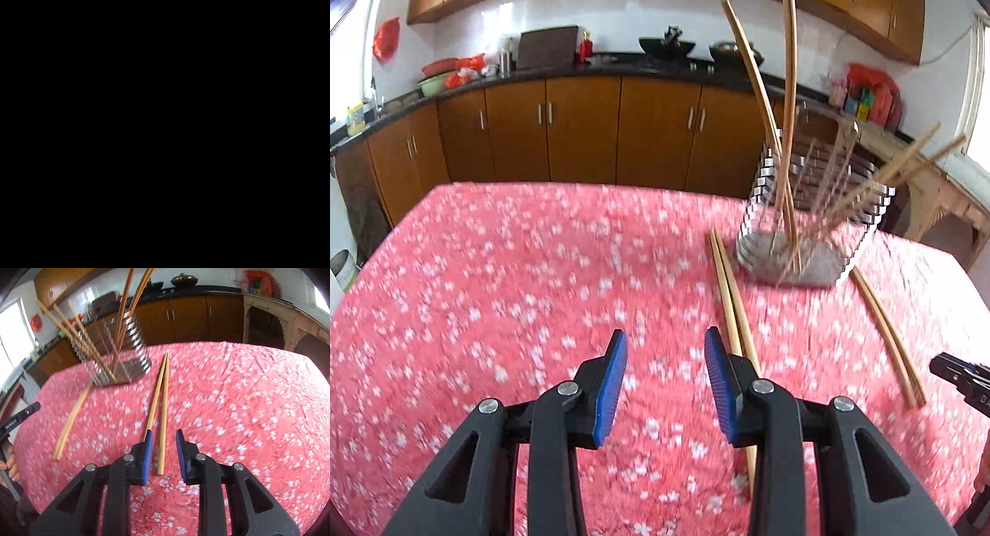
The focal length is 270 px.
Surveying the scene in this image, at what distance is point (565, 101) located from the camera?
109.4 cm

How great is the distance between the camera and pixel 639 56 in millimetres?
1340

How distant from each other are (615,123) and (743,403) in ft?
4.498

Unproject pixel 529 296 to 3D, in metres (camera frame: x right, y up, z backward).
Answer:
(-0.112, -0.025, -0.215)

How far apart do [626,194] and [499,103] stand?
1.306 m

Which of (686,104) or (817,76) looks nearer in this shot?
(686,104)

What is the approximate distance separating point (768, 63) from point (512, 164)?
1.754 metres

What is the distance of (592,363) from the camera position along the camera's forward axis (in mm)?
93

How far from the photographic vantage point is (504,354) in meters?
0.172

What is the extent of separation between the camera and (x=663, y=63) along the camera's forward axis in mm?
1170

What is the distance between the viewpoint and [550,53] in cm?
124.8

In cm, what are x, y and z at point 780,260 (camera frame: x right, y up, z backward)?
(11.7, 0.6, -24.7)

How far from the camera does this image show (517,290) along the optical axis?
0.217 m

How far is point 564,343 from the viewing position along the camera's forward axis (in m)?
0.188

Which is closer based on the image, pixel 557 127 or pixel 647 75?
pixel 647 75

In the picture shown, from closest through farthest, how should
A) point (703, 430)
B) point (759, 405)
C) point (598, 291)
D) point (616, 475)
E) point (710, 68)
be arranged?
point (759, 405) < point (616, 475) < point (703, 430) < point (598, 291) < point (710, 68)

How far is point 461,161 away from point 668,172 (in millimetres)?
1279

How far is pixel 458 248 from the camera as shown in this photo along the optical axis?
24.4 centimetres

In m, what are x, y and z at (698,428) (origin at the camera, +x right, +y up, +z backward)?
(0.024, -0.103, -0.153)

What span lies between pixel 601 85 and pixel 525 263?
46.72 inches

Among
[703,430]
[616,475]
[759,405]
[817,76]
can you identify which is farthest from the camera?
[817,76]

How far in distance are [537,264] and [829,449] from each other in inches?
10.13
